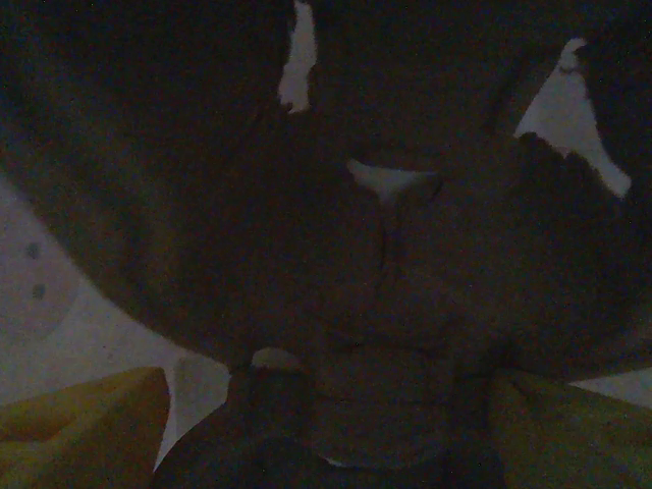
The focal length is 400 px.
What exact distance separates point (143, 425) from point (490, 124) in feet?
0.333

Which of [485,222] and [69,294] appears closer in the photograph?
[485,222]

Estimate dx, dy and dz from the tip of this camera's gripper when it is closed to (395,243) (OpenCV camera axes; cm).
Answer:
(1.6, -3.4, 0.1)

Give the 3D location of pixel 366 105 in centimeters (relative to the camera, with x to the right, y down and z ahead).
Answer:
(1.0, -3.2, 9.3)

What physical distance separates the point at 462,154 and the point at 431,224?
18mm

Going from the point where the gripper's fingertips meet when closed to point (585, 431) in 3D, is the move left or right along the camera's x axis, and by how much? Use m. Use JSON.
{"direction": "right", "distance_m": 0.041}

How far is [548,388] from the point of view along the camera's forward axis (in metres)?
0.079

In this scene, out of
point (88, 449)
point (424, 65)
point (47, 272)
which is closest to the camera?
point (88, 449)

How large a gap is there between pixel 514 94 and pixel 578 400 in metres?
0.065

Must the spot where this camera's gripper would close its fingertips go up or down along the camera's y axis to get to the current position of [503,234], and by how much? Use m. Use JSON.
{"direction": "up", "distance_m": 0.036}

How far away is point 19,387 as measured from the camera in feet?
0.444

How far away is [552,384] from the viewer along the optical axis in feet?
0.267

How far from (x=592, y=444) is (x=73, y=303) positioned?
0.432 ft

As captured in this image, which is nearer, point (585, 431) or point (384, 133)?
point (585, 431)

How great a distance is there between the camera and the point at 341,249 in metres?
0.098

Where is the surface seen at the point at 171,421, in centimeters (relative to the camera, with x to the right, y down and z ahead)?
(-5.3, 6.1, 13.8)

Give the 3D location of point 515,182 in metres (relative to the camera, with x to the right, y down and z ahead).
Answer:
(0.045, -0.015, 0.094)

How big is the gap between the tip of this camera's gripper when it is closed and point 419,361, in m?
0.024

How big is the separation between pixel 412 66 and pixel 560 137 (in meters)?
0.040

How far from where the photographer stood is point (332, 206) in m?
0.099

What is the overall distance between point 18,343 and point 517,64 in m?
0.162

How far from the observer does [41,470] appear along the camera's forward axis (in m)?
0.055

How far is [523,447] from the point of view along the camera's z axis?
80 millimetres

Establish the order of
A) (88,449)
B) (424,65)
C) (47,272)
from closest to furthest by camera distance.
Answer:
(88,449)
(424,65)
(47,272)

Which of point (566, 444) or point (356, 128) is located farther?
point (356, 128)

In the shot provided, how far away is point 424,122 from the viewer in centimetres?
9.3

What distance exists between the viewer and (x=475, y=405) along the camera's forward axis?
0.097 m
